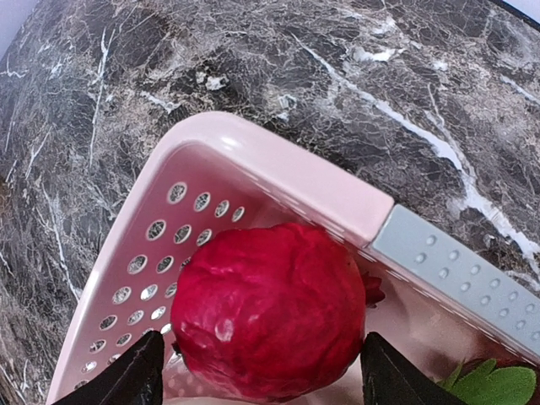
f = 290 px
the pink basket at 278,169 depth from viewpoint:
7 cm.
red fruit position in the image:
270,304
